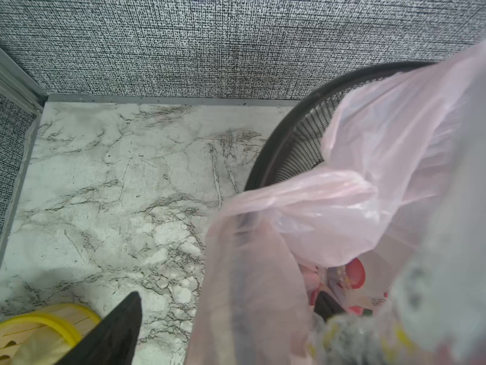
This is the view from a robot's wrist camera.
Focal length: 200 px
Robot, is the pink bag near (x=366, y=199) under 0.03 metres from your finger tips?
no
